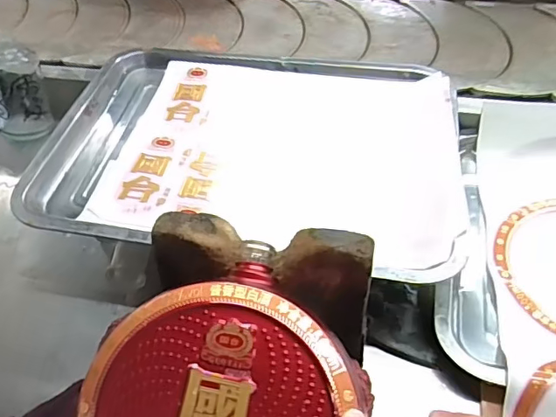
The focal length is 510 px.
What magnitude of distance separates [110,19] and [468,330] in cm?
56.7

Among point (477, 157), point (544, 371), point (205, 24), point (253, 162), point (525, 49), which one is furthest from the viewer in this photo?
point (205, 24)

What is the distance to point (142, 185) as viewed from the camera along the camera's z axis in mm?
421

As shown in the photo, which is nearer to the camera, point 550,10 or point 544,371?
point 544,371

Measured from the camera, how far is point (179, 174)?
43.1 cm

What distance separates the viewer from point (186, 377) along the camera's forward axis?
23.4 cm

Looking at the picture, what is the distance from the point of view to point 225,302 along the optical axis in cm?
24.6

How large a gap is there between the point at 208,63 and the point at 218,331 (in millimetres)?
367

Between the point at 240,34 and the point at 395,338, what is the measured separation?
1.377ft

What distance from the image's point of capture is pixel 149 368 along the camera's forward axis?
236 mm

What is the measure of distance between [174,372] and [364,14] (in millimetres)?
532

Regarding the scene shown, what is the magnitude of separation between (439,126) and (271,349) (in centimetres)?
28.4

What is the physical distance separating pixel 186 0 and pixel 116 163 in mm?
331

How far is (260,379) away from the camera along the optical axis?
23.3cm

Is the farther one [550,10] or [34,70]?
[550,10]

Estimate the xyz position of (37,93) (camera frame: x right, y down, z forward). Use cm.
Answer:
(-26.3, -12.5, 53.6)

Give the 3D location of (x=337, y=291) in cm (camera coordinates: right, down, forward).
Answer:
(3.2, 4.5, 27.7)

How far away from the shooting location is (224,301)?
247 millimetres

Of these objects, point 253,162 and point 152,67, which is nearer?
point 253,162

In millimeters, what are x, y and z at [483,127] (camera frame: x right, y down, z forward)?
(201, -80, 513)

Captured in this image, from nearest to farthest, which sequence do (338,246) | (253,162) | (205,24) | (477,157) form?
(338,246) < (253,162) < (477,157) < (205,24)

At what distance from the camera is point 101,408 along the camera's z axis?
230mm

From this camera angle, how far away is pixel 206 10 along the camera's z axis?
656 millimetres
